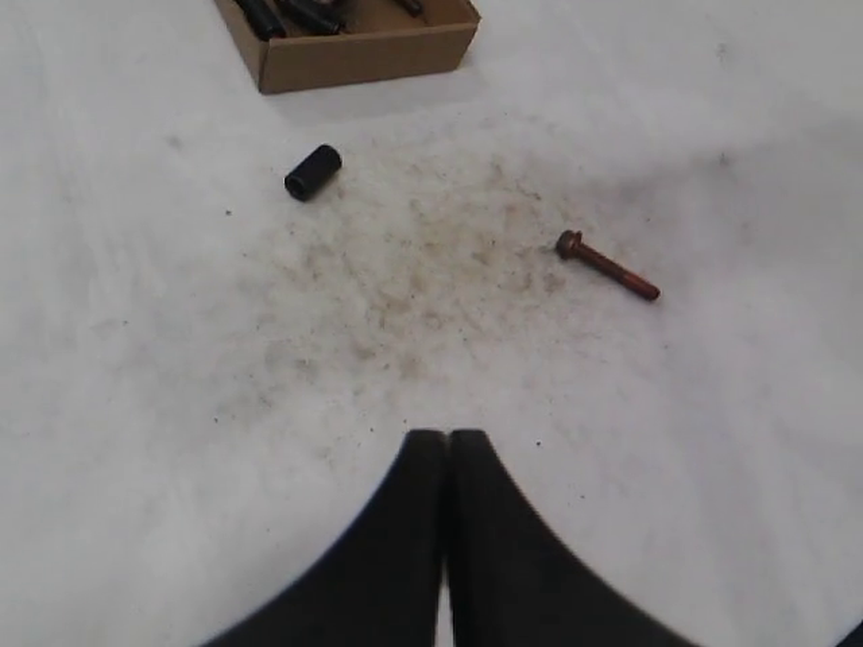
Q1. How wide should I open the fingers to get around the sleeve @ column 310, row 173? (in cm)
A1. Maybe 1.8 centimeters.

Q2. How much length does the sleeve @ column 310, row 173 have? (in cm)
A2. close to 4.0 centimeters

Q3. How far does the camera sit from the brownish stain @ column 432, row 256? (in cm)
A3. Close to 39.9 centimeters.

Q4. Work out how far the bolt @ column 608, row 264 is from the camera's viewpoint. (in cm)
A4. It's about 42.8 centimeters away.

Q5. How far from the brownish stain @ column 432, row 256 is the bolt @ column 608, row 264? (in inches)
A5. About 4.6 inches, straight-line.

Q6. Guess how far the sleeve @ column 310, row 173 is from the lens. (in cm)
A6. Roughly 38.4 centimeters from the viewpoint.

